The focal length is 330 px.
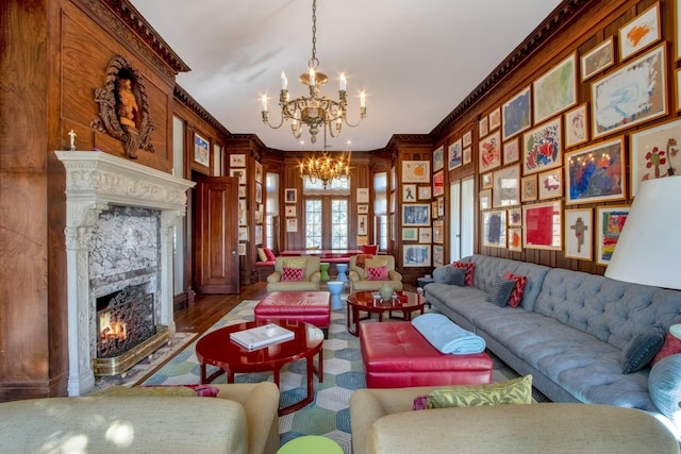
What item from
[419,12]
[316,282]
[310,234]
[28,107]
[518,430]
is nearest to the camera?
[518,430]

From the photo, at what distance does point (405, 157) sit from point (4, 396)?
705 centimetres

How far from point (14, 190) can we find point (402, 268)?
649cm

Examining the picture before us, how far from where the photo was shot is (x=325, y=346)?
3586 millimetres

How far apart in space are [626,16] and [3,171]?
4.97 meters

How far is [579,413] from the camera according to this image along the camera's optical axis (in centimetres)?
92

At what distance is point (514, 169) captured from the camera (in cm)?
429

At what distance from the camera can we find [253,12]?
10.1ft

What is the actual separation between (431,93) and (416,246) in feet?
11.5

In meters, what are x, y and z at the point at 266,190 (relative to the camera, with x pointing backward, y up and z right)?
(-8.79, 0.96, -1.97)

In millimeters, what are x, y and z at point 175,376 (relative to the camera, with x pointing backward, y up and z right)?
(-2918, -1328, -1465)

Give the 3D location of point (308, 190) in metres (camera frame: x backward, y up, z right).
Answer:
(-9.30, 1.02, -0.92)

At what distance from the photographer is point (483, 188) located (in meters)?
5.14

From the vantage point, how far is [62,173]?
8.34 ft

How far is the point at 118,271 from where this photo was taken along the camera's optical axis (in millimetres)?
3193

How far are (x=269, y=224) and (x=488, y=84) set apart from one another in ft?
20.2

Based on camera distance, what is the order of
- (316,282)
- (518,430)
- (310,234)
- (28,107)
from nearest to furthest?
(518,430) < (28,107) < (316,282) < (310,234)

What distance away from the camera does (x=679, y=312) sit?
201 cm

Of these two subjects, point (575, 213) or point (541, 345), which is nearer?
point (541, 345)

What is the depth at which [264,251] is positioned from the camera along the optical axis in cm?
802

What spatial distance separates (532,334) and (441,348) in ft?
2.80

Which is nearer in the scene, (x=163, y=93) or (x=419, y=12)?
(x=419, y=12)

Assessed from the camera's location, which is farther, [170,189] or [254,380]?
[170,189]
